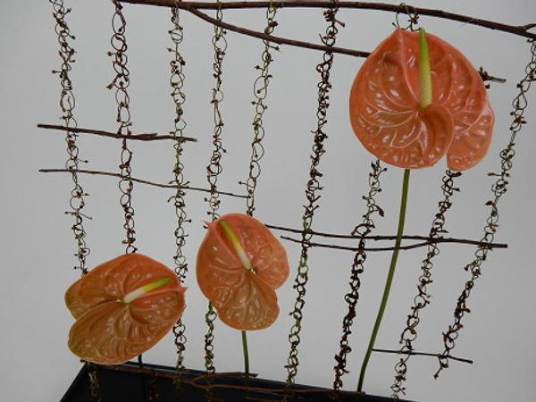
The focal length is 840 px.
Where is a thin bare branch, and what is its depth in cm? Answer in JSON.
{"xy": [134, 180], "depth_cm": 77.7}
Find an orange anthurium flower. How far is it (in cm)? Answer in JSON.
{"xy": [415, 111], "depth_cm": 68.2}
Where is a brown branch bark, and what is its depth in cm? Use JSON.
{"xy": [390, 237], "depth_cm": 78.4}
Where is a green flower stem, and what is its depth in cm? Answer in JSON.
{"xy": [388, 276], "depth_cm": 76.8}
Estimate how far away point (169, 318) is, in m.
0.781
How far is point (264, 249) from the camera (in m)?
0.774
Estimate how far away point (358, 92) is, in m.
0.679
